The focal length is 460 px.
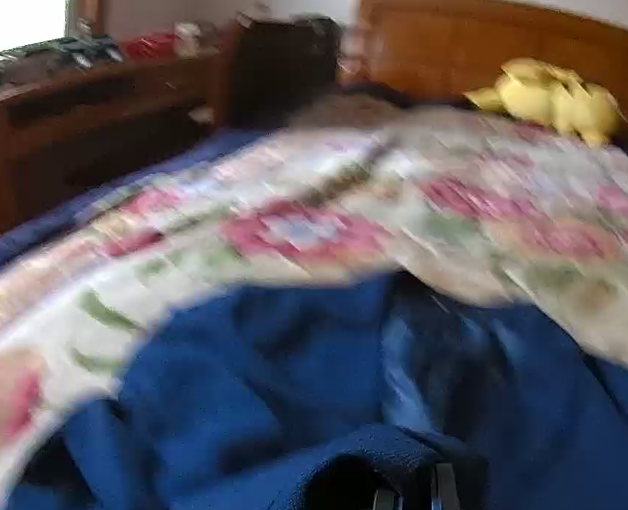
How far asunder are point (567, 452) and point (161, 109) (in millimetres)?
1613

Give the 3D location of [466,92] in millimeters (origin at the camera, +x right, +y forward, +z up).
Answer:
(491, 1476, 584)

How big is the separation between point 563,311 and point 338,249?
0.836 feet

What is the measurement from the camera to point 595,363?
300 mm

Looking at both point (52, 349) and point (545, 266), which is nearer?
point (52, 349)

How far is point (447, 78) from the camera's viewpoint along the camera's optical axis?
149.6 centimetres

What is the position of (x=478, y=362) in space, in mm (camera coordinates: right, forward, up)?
(120, 315, -77)

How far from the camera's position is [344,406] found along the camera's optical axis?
0.28m

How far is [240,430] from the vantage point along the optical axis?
0.800ft

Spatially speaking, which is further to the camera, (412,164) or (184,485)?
(412,164)

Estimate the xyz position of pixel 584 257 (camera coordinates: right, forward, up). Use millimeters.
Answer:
(352, 535, 11)

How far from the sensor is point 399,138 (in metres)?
1.12

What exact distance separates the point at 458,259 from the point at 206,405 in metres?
0.35

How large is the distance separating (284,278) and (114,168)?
1089 mm

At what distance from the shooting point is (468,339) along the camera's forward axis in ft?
1.10

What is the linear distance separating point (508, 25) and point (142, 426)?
161.8cm

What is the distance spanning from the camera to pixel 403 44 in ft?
5.06

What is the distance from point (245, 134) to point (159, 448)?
1.00 meters

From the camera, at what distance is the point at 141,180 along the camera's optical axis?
2.673 feet

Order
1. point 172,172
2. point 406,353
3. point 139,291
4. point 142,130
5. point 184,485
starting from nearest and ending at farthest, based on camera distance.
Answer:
point 184,485, point 406,353, point 139,291, point 172,172, point 142,130

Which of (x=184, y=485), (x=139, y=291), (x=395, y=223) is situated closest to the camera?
(x=184, y=485)

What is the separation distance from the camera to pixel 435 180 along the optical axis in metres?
0.81

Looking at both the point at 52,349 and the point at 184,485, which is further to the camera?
the point at 52,349
